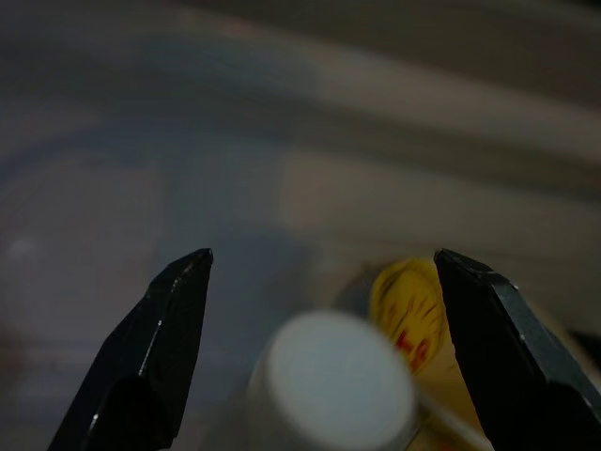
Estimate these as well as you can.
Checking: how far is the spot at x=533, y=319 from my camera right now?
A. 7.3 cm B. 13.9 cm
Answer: A
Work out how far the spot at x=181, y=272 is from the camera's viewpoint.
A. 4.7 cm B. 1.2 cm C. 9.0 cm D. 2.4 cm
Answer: C
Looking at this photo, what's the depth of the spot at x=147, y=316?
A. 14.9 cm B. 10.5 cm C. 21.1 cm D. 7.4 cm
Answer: D
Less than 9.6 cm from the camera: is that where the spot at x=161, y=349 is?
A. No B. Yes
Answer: B
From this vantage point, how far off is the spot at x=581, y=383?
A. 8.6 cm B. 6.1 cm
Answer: B
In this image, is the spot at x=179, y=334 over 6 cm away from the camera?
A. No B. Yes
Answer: B
